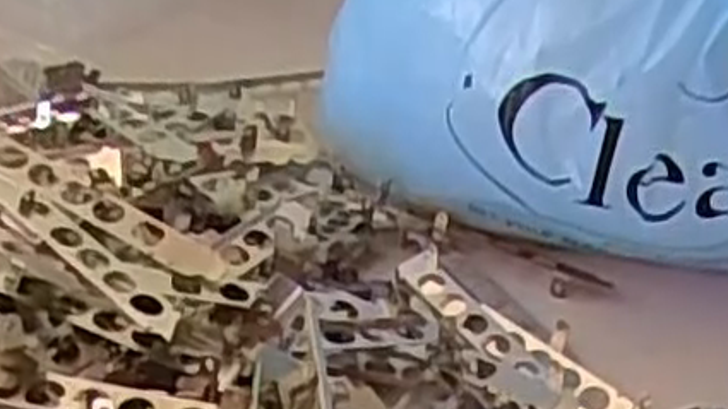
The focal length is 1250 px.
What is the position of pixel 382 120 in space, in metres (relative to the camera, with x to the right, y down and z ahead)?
(0.009, -0.041, 0.620)

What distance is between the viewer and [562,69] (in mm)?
527

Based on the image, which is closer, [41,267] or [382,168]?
[41,267]

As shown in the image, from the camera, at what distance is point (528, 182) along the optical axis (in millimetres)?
550

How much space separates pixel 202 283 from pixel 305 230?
6.6cm

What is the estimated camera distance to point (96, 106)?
23.22 inches

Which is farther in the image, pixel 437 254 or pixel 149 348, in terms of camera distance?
pixel 437 254

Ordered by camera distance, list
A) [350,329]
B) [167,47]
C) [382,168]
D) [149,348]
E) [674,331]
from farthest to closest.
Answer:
[167,47] → [382,168] → [674,331] → [350,329] → [149,348]

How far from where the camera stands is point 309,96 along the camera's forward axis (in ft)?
2.455

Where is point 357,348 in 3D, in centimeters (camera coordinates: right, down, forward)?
(-0.3, 5.9, 51.0)

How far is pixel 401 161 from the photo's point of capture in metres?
0.626

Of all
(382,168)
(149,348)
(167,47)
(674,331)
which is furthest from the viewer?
(167,47)

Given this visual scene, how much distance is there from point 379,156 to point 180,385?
0.211 metres

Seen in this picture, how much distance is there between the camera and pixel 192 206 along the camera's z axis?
58.1 cm

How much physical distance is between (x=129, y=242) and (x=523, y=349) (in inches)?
6.91

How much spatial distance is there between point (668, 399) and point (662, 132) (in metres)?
0.111

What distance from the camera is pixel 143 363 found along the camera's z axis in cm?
46.5

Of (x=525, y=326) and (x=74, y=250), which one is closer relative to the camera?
(x=74, y=250)

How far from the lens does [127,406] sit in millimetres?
437

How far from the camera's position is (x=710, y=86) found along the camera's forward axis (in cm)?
49.0

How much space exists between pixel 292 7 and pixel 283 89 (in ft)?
0.623

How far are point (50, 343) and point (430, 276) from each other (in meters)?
0.187

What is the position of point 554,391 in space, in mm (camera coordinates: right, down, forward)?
(79, 78, 517)
